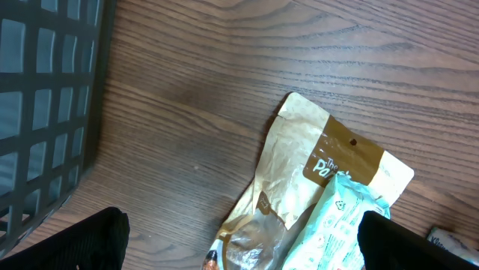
If the image were flipped top to bottom before planning, on which side, left or right, would the teal packet located at <325, 248> appear?
Right

To drag a selection box from the center of the shiny crinkled plastic wrapper located at <313, 148> to the center of the teal packet located at <325, 248> in top-origin pixel coordinates, would the y displacement be positive or negative?
Positive

